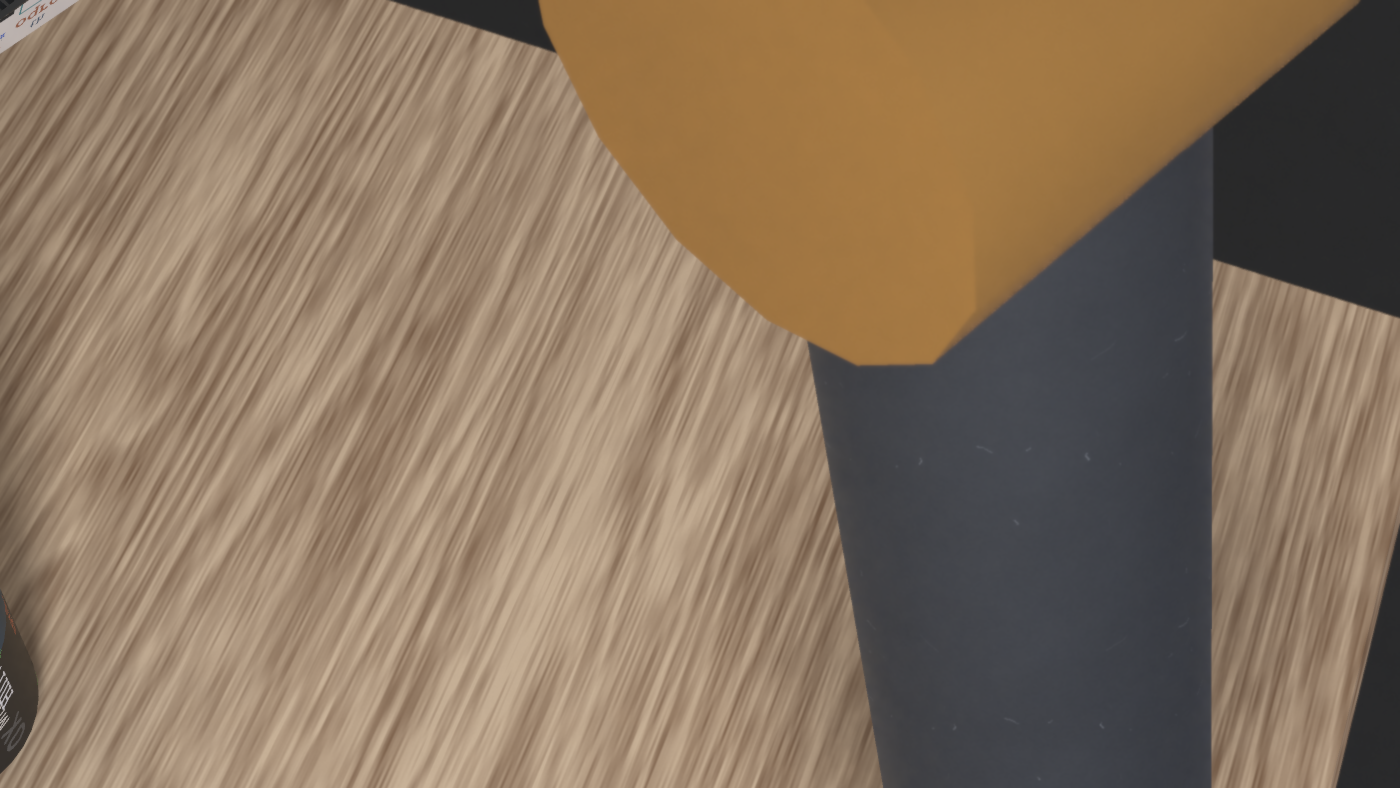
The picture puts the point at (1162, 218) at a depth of 38.3 centimeters.
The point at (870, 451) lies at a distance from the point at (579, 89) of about 8.2 centimeters.
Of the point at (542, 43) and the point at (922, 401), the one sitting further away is the point at (542, 43).
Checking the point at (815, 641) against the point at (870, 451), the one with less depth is the point at (870, 451).
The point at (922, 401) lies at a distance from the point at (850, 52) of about 9.3 centimeters.
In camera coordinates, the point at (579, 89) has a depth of 38.8 centimeters.
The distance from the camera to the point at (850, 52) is 32.3 centimeters.
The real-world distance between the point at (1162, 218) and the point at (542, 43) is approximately 177.2 centimeters.
